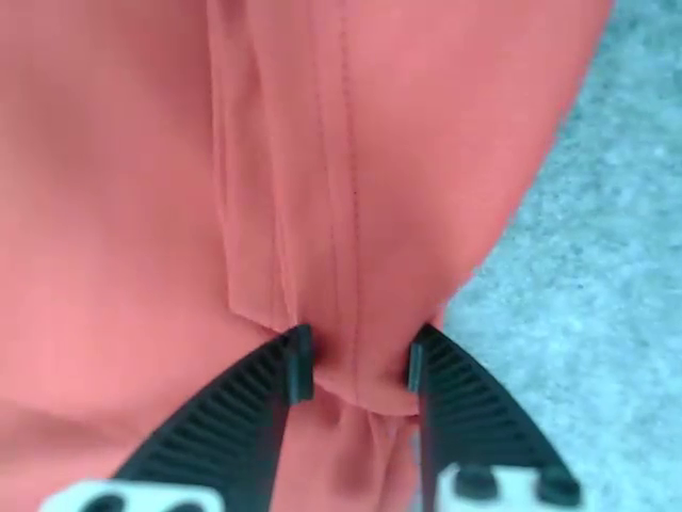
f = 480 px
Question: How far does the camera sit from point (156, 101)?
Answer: 122 millimeters

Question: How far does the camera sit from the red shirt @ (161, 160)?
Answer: 126 millimeters

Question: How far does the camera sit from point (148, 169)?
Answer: 127 millimeters

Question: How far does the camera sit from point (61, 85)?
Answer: 121 millimeters

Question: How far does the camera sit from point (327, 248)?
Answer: 123 millimeters

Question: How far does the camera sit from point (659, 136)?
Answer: 116 millimeters

